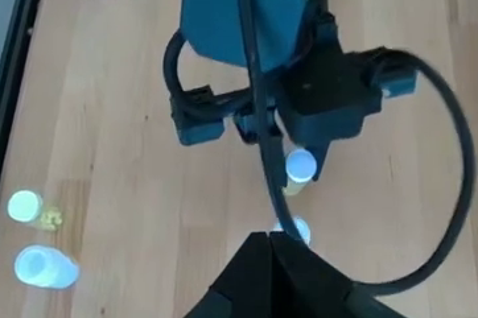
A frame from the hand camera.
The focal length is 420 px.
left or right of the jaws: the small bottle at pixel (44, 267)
left
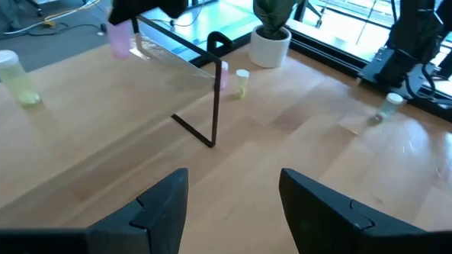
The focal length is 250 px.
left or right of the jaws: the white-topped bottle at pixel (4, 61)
left
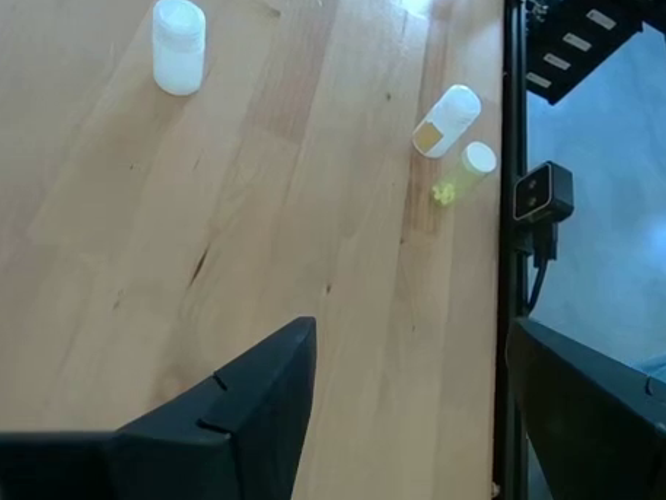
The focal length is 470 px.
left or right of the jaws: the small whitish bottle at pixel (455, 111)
right
